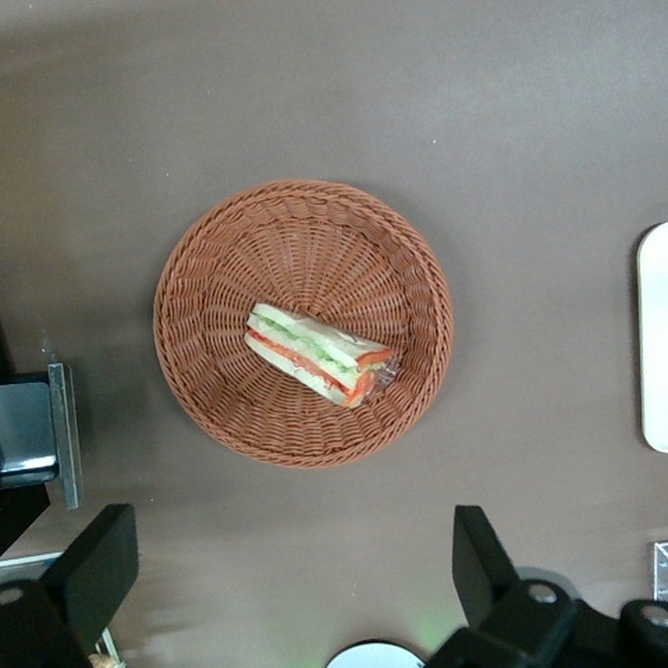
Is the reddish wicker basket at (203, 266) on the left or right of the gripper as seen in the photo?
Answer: Left for the reddish wicker basket at (203, 266).
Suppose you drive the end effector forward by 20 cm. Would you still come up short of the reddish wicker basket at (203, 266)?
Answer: yes
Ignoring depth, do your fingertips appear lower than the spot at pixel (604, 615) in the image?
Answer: No.
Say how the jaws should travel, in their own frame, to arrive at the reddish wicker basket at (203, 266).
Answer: Go 12.2 cm left, 6.3 cm up and 39.7 cm forward.
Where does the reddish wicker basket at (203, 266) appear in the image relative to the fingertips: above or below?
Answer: The reddish wicker basket at (203, 266) appears above the fingertips in the image.
